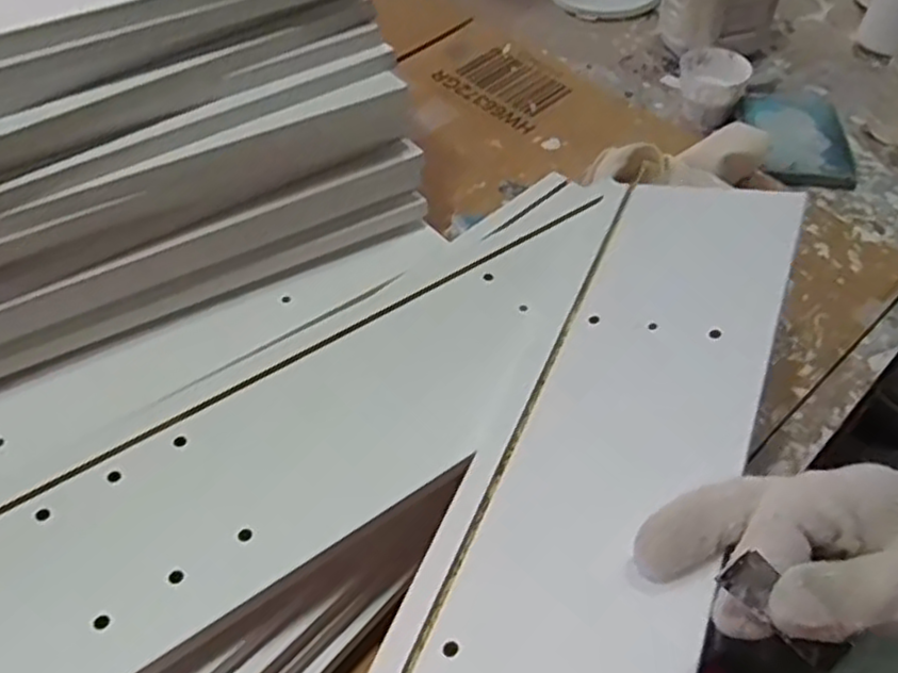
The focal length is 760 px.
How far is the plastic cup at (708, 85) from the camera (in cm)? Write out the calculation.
Edge pixels: (710, 46), (710, 132)
Actual size: about 8.1 cm
Apparent size = 132 - 46 = 86 px
Depth = focal length * actual size / apparent size = 760 * 8.1 / 86 = 71.6 cm
